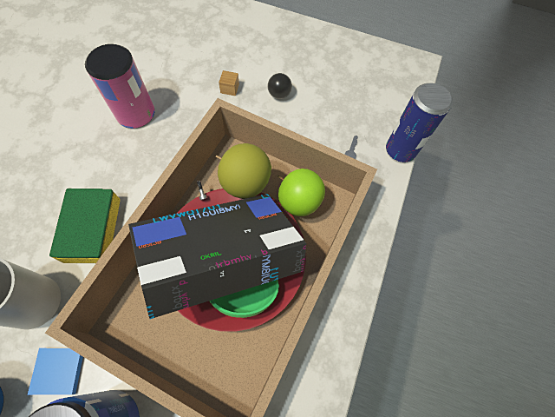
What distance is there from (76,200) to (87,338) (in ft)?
0.637

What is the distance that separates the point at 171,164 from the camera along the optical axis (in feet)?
1.656

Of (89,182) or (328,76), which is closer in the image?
(89,182)

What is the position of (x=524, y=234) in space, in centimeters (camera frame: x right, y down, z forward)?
(87.2, 9.0, 128.9)

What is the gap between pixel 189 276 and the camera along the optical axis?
0.372 m

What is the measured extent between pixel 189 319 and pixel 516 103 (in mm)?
1629

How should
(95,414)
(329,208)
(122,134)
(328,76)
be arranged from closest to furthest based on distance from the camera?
(95,414) → (329,208) → (122,134) → (328,76)

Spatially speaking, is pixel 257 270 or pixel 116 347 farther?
pixel 116 347

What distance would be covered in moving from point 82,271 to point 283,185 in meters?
0.309

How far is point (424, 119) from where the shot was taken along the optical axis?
0.497 metres

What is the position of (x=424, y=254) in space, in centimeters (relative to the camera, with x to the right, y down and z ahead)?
(50.3, 15.6, 124.9)

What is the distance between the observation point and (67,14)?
0.714 meters

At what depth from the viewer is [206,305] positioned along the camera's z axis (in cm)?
49.2

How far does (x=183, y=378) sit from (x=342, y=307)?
22.9 cm

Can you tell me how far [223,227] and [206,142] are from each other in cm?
17.9

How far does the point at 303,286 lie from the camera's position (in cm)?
51.6

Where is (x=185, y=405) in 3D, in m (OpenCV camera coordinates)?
(-0.099, 0.210, 0.391)

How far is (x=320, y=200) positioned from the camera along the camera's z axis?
19.88 inches

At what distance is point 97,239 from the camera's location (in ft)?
1.644

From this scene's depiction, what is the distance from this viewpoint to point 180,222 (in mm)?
441

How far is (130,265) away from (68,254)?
8.1cm

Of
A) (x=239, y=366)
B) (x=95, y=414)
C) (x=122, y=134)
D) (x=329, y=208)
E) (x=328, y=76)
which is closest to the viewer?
(x=95, y=414)

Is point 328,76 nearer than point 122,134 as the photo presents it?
No
